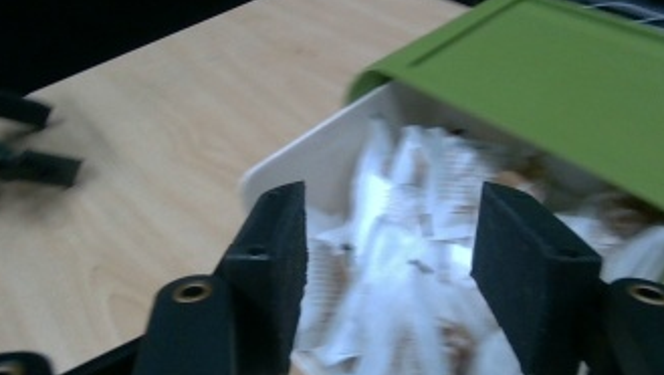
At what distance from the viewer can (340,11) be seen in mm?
530

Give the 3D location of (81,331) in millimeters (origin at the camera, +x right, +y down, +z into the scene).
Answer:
(-145, 84, 256)

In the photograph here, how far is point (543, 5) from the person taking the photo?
0.817 ft

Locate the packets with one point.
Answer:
(406,261)

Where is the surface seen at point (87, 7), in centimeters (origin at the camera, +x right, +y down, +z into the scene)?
(-47.0, -34.8, 86.7)

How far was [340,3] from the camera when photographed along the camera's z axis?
0.548 meters

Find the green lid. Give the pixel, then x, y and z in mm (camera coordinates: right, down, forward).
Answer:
(588, 79), at (117, -49, 197)

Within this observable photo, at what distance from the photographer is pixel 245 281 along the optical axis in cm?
7.2

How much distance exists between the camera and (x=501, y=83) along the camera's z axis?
0.193 meters

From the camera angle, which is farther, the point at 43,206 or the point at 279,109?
the point at 279,109

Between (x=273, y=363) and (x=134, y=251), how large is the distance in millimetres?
250

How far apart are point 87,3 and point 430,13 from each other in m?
0.698

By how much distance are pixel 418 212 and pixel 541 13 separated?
0.477ft

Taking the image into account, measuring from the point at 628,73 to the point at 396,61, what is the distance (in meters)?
0.108

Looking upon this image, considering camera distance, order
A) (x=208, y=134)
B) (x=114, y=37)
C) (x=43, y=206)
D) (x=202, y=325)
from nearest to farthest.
(x=202, y=325), (x=43, y=206), (x=208, y=134), (x=114, y=37)

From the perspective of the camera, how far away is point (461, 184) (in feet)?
0.649

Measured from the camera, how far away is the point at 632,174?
152mm

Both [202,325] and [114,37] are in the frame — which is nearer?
[202,325]

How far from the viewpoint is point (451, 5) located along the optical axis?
53.0cm
